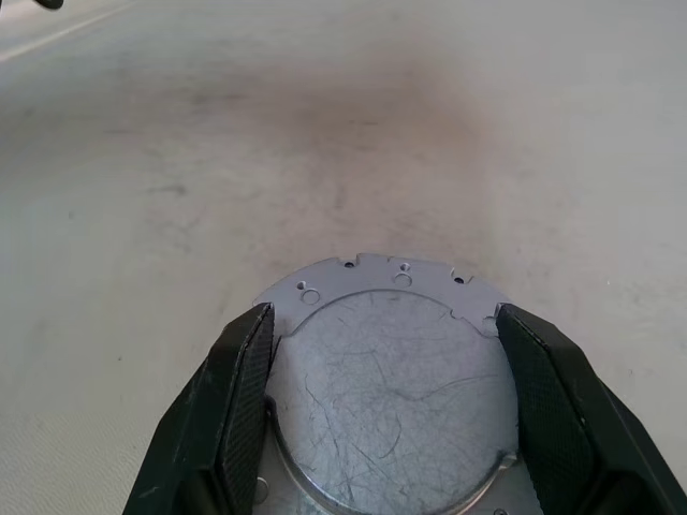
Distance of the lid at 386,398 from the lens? 9.2 centimetres.
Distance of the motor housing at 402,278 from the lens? 11.6 centimetres.
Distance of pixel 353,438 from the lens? 8.6 centimetres.
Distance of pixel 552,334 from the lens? 8.8 centimetres.
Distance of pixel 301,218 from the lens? 18.0 centimetres.
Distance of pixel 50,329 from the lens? 14.6 centimetres.
